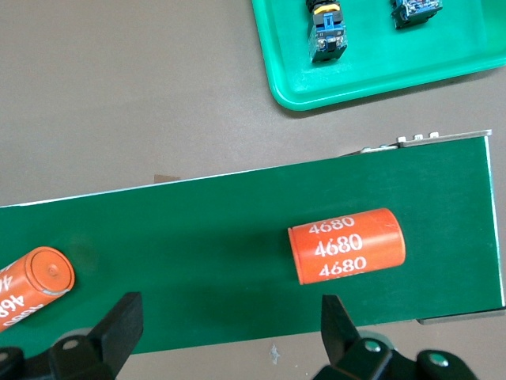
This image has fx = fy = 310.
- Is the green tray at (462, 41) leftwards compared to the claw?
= No
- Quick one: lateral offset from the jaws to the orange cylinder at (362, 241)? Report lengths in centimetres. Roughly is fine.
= 9 right
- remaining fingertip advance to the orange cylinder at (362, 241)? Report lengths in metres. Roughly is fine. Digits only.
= 0.05
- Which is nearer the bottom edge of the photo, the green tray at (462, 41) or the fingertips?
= The fingertips
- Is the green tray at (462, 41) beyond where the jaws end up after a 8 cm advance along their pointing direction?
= Yes
